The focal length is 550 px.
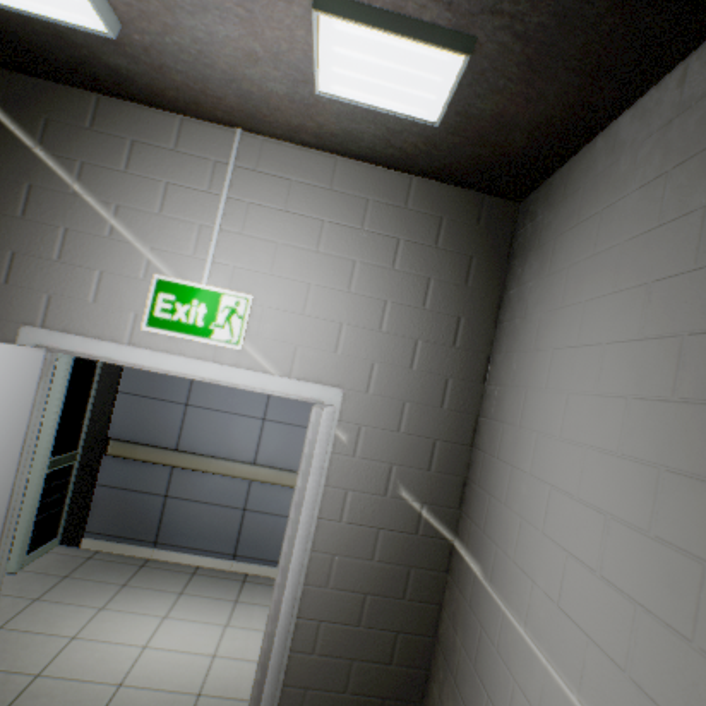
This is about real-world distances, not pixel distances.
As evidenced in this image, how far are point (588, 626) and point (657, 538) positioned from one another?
1.24 ft

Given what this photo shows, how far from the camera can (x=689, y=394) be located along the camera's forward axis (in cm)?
122

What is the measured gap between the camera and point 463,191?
9.51ft

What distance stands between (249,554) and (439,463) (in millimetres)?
3823

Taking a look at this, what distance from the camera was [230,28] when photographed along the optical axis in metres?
1.98

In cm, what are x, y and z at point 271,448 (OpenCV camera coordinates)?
(-85, 103, 602)

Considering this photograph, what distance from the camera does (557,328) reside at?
2.06 m

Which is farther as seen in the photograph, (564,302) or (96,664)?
(96,664)

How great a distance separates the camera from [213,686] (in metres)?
3.83

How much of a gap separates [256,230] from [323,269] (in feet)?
1.27

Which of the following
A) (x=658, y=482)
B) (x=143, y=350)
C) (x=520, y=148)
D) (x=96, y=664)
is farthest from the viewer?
(x=96, y=664)

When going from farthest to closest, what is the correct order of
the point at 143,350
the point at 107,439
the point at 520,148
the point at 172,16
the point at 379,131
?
the point at 107,439, the point at 143,350, the point at 379,131, the point at 520,148, the point at 172,16

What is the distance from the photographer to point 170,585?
5.32 metres

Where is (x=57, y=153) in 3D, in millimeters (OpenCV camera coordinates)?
(-1411, -964, 2810)

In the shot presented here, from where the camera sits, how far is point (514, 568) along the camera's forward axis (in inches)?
78.7

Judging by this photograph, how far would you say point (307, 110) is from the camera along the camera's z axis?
246 centimetres

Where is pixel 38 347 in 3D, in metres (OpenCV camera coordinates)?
(-1.49, -0.03, 2.79)

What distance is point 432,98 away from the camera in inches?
79.0

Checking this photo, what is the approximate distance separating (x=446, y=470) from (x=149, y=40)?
231 cm

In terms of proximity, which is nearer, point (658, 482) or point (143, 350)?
point (658, 482)

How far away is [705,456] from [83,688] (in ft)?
13.0

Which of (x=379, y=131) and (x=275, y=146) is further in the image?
(x=275, y=146)

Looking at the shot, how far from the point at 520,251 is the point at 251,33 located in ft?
5.10
